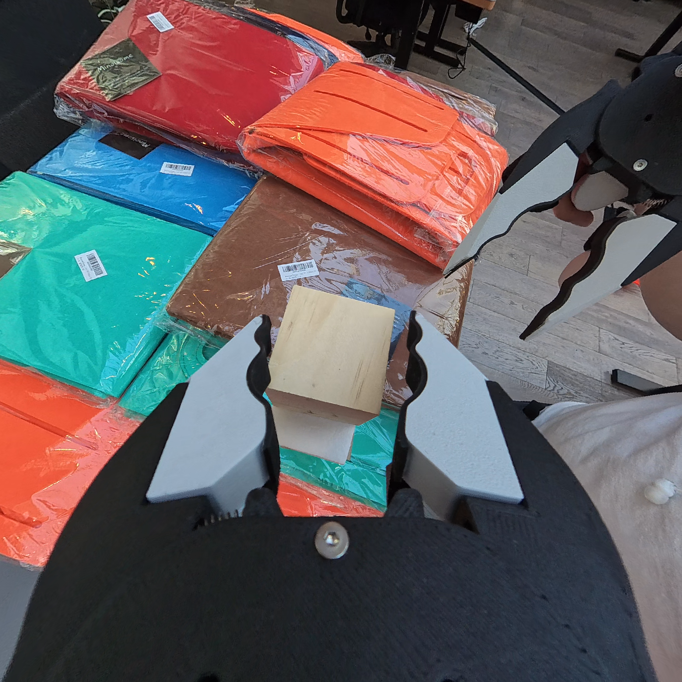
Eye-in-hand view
If you measured from the camera, would the spot at <76, 319> or the spot at <216, 362> be closer?
The spot at <216, 362>
Which is more close to camera, the spot at <133, 198> or the spot at <634, 169>?
The spot at <634, 169>
Between the spot at <538, 330> and the spot at <256, 400>, what's closest to the camera?
The spot at <256, 400>
Looking at this photo, what's the depth of the spot at <582, 593>?
Approximately 4.7 cm
How far is the spot at <582, 593> from the spot at <216, 362>?
Approximately 10.4 cm
